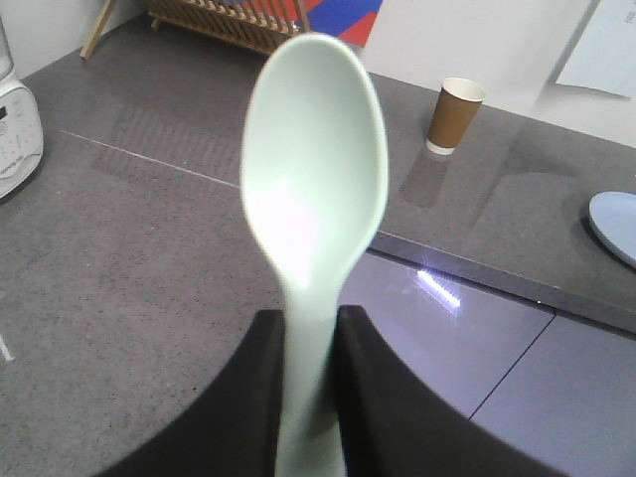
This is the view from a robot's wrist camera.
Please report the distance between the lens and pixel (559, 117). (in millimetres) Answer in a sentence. Seen from the camera, pixel (559, 117) lies at a depth of 1199 mm.
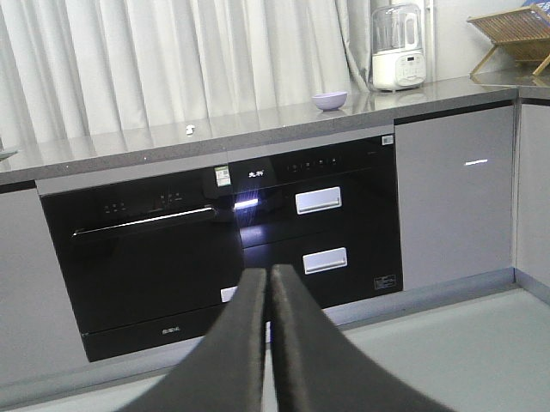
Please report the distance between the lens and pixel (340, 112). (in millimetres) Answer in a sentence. Seen from the camera, pixel (340, 112) lies at a depth of 1516 mm.
